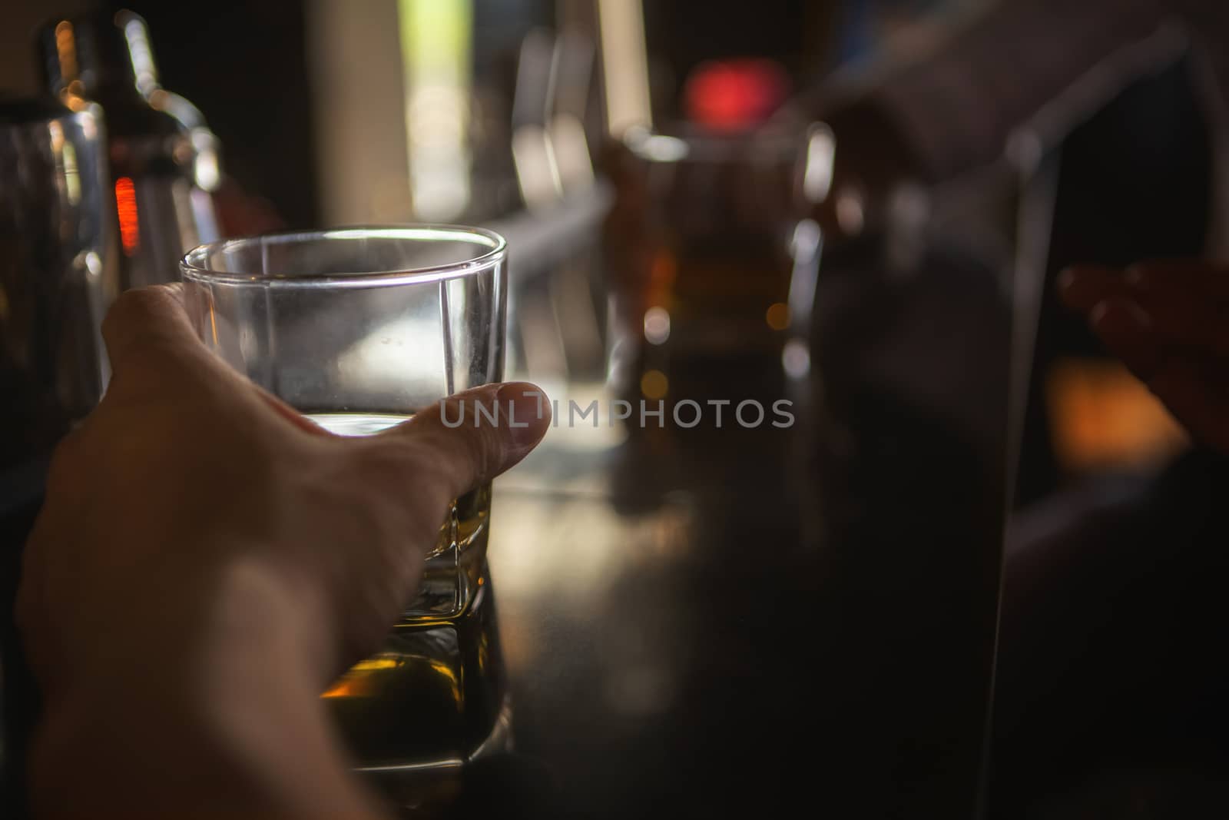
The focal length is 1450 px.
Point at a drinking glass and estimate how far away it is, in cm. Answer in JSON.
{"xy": [368, 383], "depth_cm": 36.2}
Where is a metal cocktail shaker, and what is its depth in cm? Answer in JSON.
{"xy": [139, 139], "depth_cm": 47.8}
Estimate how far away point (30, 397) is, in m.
0.41
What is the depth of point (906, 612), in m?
0.37
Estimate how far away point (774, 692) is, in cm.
33.2
